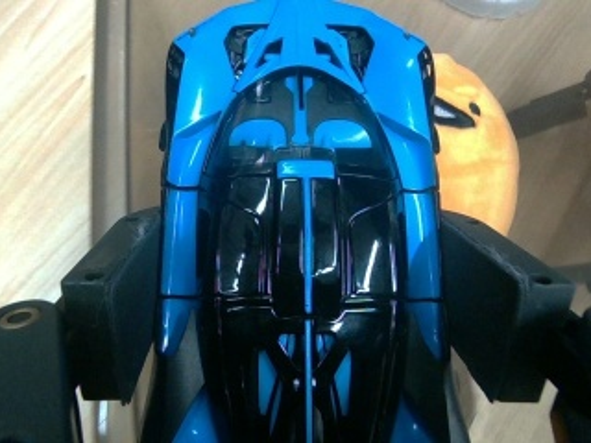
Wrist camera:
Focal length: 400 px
Could you estimate how far the spot at pixel (12,268) is from the camera?
215 mm
Could you estimate how far the spot at pixel (381,58) is from the camera?
97 mm
How far does the camera sit from the spot at pixel (229,407)?
78 mm
Depth check: which is nearer the camera, the spot at pixel (383,56) or the spot at pixel (115,83)?
the spot at pixel (383,56)
Give me the range from the camera to the spot at pixel (569,261).
238 mm
What's the camera's distance to the spot at pixel (290,72)?
93 mm
